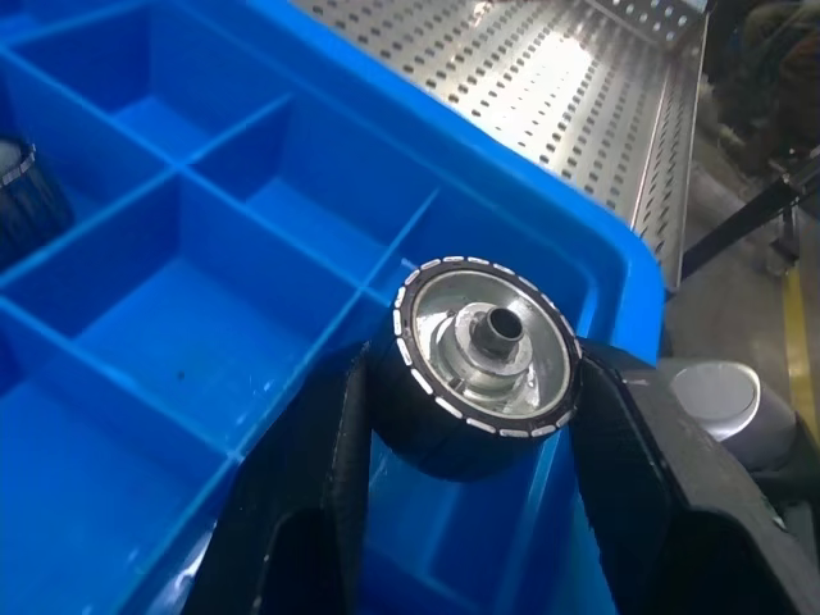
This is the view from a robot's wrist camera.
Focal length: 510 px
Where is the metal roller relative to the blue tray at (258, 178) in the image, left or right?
right
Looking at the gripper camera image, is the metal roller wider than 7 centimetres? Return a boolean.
false
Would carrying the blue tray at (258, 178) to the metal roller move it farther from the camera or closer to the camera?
closer
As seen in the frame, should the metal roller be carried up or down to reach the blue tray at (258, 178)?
up
